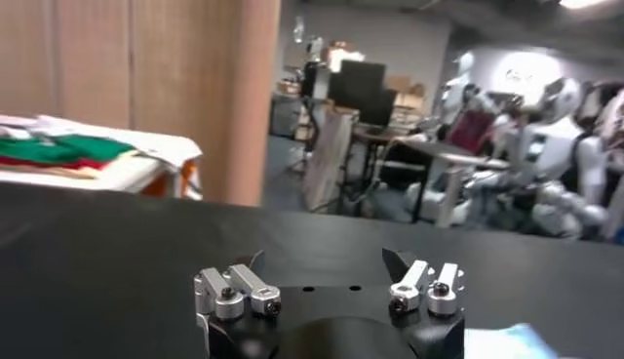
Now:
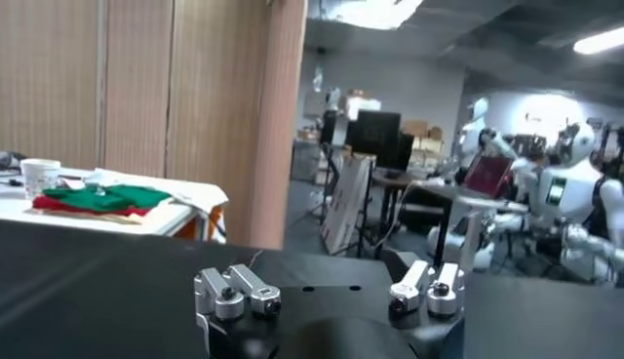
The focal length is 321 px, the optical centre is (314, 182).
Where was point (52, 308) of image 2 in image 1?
out of view
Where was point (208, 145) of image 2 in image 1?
[178, 95]
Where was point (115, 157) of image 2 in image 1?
[73, 105]
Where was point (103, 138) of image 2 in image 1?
[58, 84]
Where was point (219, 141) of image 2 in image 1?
[191, 91]
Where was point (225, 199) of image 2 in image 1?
[199, 153]
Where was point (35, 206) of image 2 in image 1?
out of view
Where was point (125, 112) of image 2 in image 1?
[81, 55]
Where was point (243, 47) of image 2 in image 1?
out of view
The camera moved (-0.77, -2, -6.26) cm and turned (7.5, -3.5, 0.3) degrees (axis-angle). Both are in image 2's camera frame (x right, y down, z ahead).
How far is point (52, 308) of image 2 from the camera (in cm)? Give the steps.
In image 1: out of view, so can't triangulate
Estimated depth ≈ 38.4 cm
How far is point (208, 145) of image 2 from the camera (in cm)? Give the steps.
In image 1: (178, 95)
Lens distortion: small
With the camera's turn undone = (178, 95) rotated by (-7.5, 3.5, -0.3) degrees = (203, 141)
Parallax in x = 203 - 208 = -5 px, too small to triangulate
Estimated depth ≈ 181.4 cm
